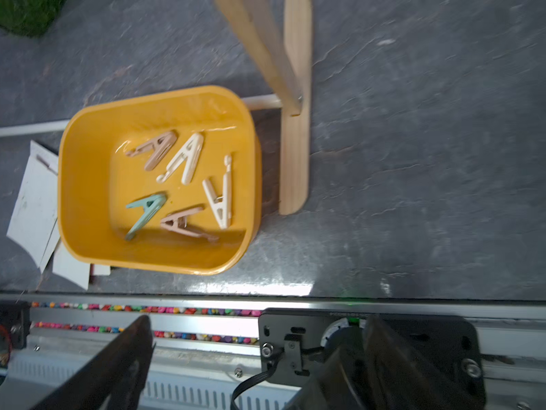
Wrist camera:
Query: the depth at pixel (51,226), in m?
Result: 0.338 m.
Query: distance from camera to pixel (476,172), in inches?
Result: 8.6 in.
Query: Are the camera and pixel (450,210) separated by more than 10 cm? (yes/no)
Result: Yes.
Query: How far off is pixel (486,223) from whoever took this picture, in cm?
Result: 21.6 cm.
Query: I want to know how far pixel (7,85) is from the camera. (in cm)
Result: 37.8 cm.
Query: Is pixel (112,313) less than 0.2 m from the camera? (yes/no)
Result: No.
